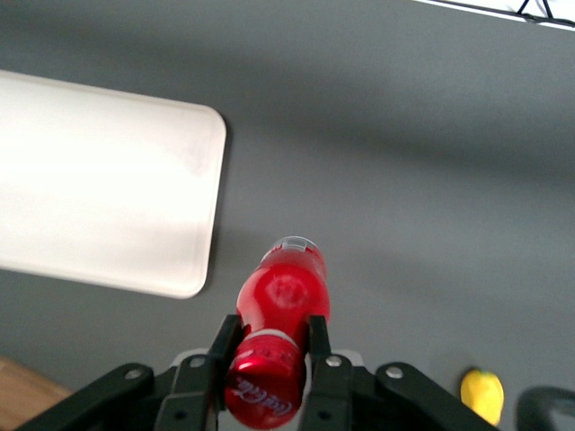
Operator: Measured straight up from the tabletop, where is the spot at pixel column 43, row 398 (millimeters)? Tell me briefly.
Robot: It's 23 mm up.
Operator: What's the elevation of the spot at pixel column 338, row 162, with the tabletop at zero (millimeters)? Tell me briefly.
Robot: It's 0 mm up.
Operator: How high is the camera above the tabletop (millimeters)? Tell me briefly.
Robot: It's 480 mm up.
